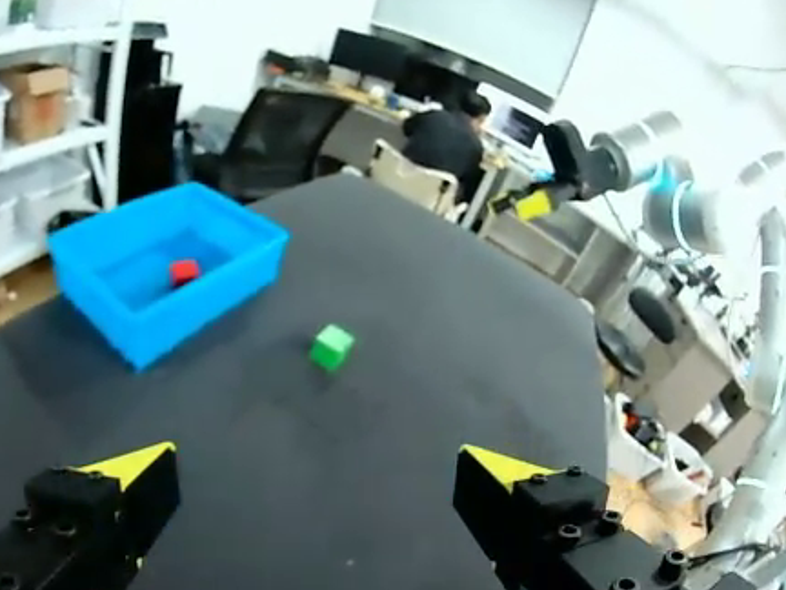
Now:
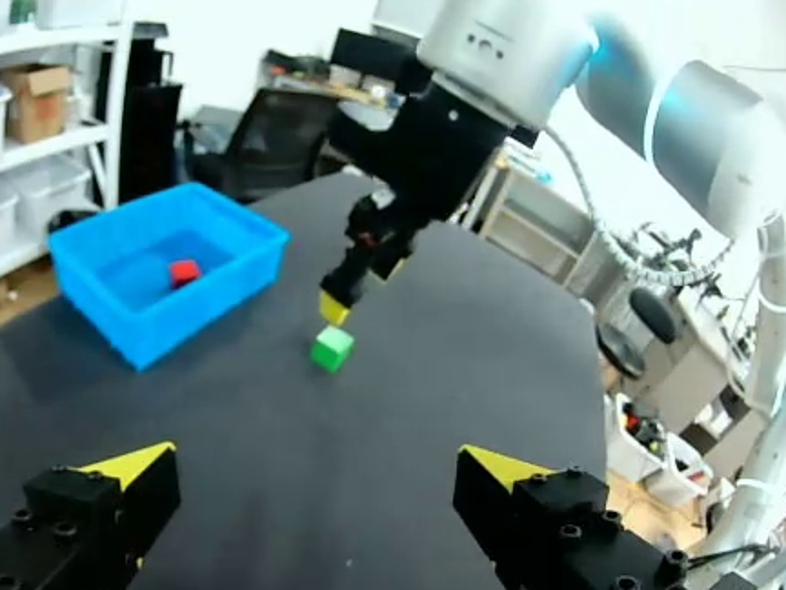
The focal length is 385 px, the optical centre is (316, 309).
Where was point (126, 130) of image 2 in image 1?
[125, 130]
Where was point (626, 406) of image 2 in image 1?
[626, 406]
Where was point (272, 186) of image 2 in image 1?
[271, 186]
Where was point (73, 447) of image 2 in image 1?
[73, 447]
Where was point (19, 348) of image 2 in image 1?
[18, 349]
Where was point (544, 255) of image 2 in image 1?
[544, 255]
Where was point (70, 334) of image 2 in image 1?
[69, 334]
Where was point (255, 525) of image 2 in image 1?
[256, 525]
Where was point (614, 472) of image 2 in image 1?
[613, 472]
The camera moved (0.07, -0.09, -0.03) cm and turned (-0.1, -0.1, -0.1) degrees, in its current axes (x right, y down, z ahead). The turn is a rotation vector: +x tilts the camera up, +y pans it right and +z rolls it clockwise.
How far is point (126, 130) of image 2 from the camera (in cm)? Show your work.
In image 1: (125, 130)
Lens distortion: too large to triangulate
Estimated depth ≈ 142.0 cm
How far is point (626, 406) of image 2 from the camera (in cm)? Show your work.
In image 1: (626, 406)
Lens distortion: too large to triangulate
Estimated depth ≈ 133.9 cm
